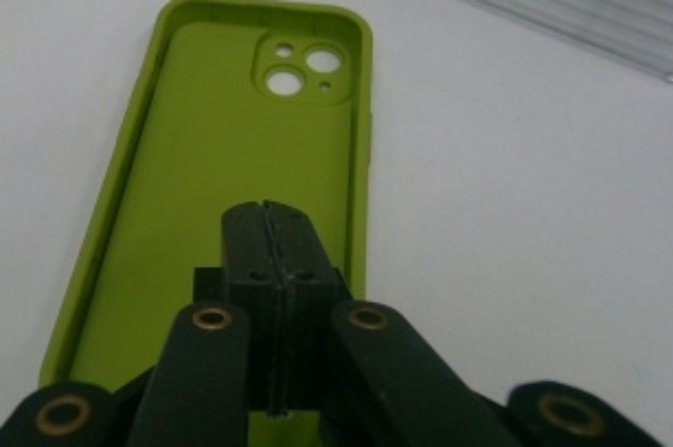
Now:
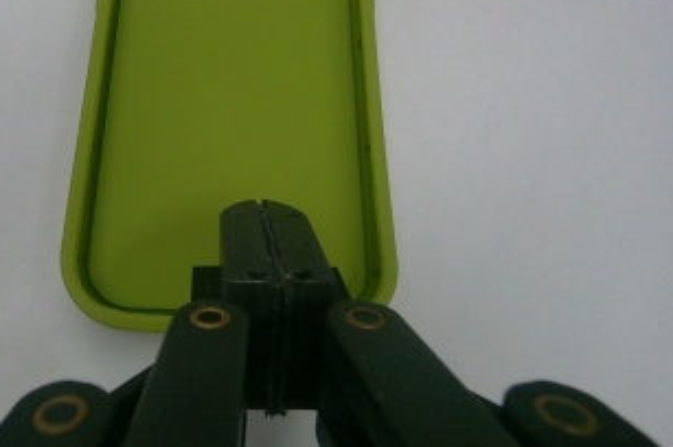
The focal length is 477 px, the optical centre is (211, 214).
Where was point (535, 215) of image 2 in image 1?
out of view
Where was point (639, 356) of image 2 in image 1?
out of view
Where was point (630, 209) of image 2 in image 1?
out of view
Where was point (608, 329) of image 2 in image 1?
out of view
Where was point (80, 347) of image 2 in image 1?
out of view
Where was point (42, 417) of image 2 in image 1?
on the gripper
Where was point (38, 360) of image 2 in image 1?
out of view
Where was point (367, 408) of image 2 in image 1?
on the gripper
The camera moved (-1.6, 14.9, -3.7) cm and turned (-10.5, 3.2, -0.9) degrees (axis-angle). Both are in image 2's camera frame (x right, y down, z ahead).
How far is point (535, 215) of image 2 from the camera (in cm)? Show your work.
Match in image 1: out of view, so can't triangulate
Estimated depth ~ 12.3 cm
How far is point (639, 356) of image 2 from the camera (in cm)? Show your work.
Match in image 1: out of view, so can't triangulate
Estimated depth ~ 11.2 cm
